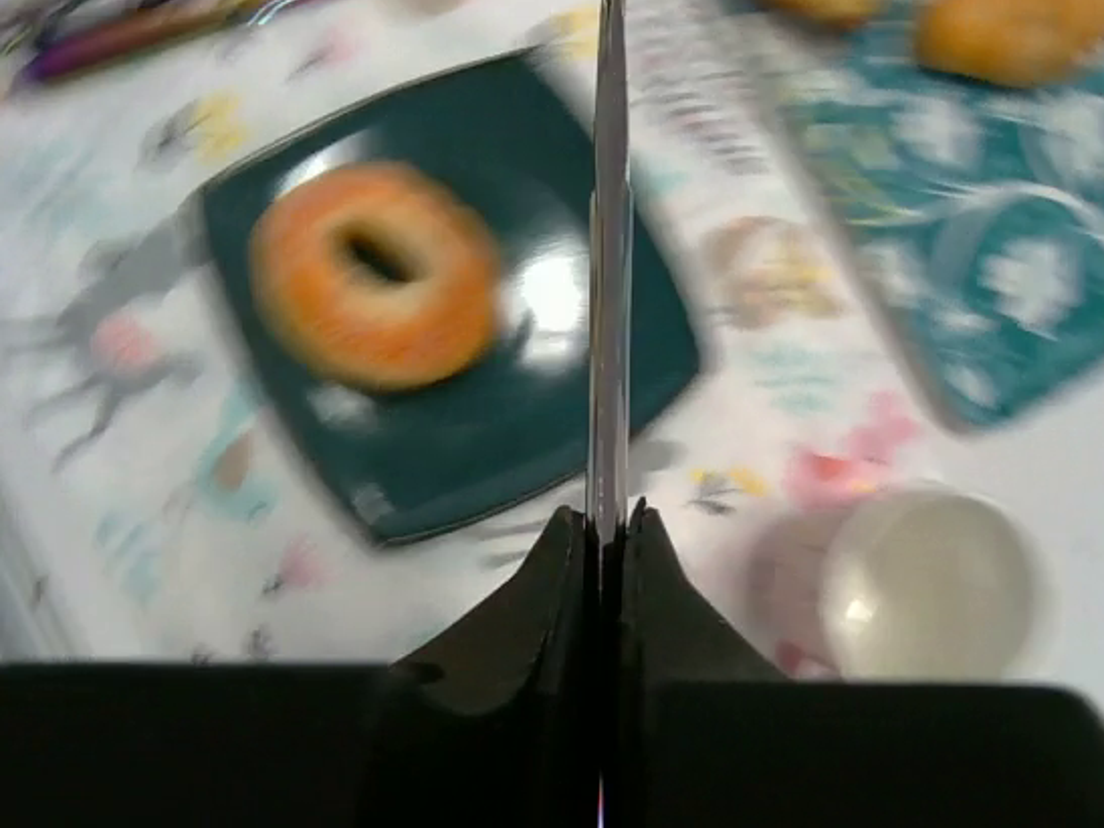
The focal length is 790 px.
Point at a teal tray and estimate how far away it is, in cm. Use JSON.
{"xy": [418, 463], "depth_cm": 33.2}
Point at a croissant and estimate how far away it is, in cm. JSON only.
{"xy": [1020, 23], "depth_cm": 37.3}
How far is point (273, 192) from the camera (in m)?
0.332
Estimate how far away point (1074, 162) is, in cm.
41.8
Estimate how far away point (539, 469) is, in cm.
34.0
